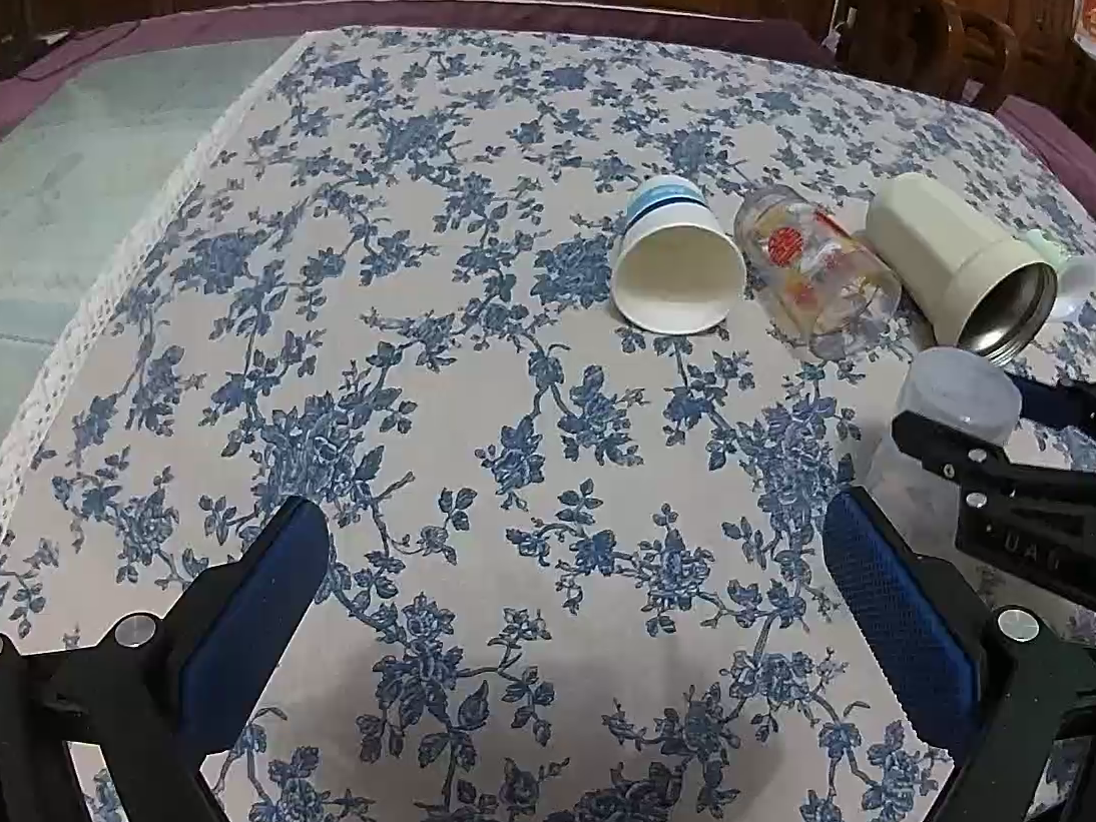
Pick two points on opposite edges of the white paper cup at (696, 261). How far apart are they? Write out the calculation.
True size ≈ 6.9 cm
Opposite edges: (619, 244), (744, 273)
Size in pixels = √((744 − 619)² + (273 − 244)²) = 128 px
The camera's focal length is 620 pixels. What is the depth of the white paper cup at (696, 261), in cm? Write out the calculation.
Depth = focal length × true size ÷ size in pixels = 620 × 6.9 ÷ 128 = 33.4 cm
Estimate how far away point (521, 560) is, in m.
0.240
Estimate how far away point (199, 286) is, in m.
0.331
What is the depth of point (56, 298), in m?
0.315
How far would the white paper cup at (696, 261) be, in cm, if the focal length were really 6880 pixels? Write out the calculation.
Depth = focal length × true size ÷ size in pixels = 6880 × 6.9 ÷ 128 = 370.9 cm
